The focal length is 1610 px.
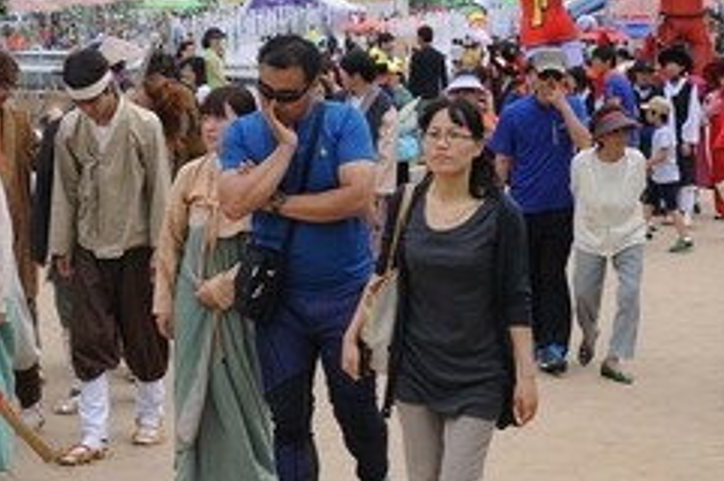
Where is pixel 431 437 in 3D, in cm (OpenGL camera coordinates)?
(19, -56, -473)

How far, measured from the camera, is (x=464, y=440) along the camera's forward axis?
4.63 metres

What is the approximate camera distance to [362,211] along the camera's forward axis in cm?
524

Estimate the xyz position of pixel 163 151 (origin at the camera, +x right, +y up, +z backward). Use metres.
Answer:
(-0.85, 0.38, -6.90)

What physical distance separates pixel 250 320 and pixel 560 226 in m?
3.61

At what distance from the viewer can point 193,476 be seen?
18.8ft

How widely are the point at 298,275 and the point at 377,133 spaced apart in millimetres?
5277

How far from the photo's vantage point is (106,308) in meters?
6.87

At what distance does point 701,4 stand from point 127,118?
1205cm

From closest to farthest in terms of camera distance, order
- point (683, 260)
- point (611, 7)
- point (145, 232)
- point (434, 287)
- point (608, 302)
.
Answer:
point (434, 287) < point (145, 232) < point (608, 302) < point (683, 260) < point (611, 7)

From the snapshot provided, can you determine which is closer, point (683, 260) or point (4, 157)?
point (4, 157)

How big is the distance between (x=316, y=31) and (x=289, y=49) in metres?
28.4

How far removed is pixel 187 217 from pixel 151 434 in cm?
147

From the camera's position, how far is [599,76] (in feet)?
47.8

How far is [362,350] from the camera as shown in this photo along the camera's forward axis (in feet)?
16.1

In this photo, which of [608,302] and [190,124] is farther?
[608,302]

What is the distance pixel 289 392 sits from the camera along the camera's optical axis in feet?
17.4

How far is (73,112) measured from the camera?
271 inches

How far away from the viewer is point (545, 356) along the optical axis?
888 centimetres

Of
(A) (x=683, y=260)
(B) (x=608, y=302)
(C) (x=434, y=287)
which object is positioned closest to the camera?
(C) (x=434, y=287)

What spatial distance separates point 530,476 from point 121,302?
1.83 meters

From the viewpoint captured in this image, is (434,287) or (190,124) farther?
(190,124)

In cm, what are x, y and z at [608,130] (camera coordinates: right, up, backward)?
(129, 59, -873)
